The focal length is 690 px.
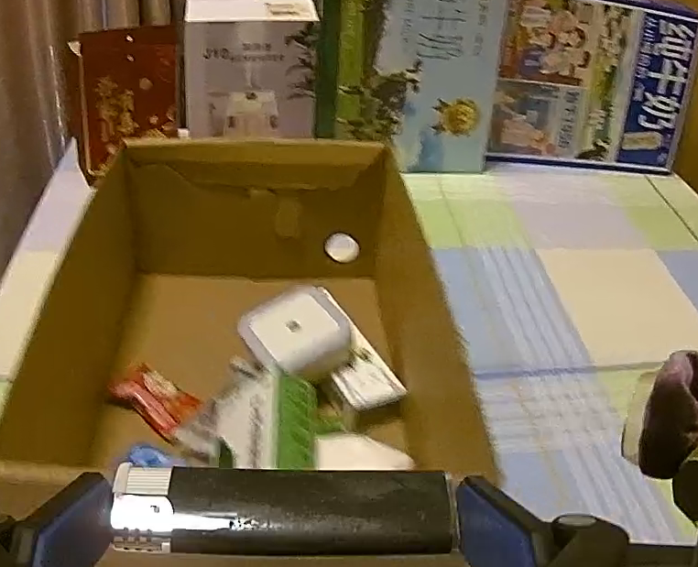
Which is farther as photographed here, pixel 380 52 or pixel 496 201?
pixel 496 201

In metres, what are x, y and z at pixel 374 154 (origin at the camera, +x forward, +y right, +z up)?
(0.527, 0.020, 0.101)

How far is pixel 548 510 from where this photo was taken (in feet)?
1.34

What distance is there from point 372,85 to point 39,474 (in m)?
0.57

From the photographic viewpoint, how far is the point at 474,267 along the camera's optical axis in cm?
63.4

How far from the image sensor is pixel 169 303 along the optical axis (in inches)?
21.54

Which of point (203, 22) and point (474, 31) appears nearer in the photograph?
point (203, 22)

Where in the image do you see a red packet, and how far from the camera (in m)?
[153,397], 0.437 m

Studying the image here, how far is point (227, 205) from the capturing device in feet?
1.78

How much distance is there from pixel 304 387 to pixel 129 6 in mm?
1328

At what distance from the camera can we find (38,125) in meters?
1.59

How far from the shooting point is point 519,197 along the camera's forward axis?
0.76m

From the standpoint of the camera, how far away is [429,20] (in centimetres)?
67.4

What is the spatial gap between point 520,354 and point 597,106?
0.42 metres

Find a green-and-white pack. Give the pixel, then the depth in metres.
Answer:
(272, 419), 0.356 metres

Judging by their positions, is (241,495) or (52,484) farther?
(52,484)

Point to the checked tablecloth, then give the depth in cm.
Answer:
(625, 289), 62.2 cm

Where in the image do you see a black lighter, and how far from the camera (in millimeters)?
(304, 511), 146 millimeters

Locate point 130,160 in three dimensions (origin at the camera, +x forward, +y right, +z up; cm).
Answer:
(51.3, -17.0, 9.8)

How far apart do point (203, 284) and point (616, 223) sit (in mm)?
458

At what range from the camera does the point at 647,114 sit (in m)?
0.80
